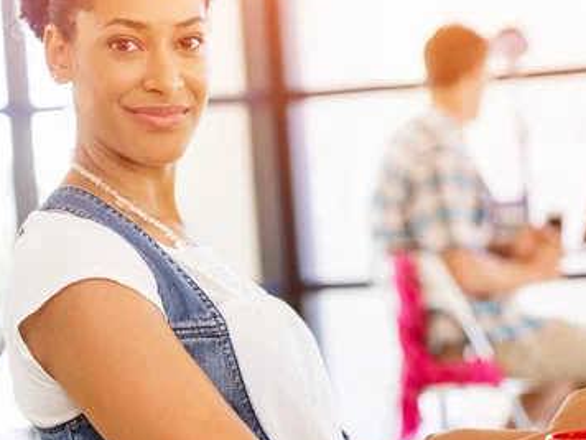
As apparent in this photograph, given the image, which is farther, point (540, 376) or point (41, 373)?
point (540, 376)

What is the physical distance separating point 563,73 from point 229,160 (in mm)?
1177

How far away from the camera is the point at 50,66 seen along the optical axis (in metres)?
1.53

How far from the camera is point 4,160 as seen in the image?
171 inches

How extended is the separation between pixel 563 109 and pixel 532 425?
1179mm

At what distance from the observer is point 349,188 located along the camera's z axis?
5.27 metres

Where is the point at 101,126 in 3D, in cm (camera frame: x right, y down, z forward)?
(-19, -9, 149)

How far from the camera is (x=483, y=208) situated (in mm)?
3976

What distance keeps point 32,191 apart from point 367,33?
1.42 metres

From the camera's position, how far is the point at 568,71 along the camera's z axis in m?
4.77

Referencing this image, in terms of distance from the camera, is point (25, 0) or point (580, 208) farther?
point (580, 208)

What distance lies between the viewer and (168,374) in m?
1.22

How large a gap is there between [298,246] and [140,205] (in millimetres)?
3782

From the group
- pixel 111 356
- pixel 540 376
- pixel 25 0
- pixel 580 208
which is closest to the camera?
pixel 111 356

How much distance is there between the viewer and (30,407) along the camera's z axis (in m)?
1.38

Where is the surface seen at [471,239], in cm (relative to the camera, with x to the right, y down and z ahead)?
(48, 5, 397)

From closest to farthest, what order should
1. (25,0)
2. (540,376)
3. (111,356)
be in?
1. (111,356)
2. (25,0)
3. (540,376)

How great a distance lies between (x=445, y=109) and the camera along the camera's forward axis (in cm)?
406

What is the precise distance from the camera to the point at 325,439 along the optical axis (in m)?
1.45

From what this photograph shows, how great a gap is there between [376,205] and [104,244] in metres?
2.70

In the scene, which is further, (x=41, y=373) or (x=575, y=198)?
(x=575, y=198)

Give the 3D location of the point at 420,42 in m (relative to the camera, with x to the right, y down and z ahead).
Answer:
(0.43, -0.61, 5.05)

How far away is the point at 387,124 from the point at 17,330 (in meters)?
3.89
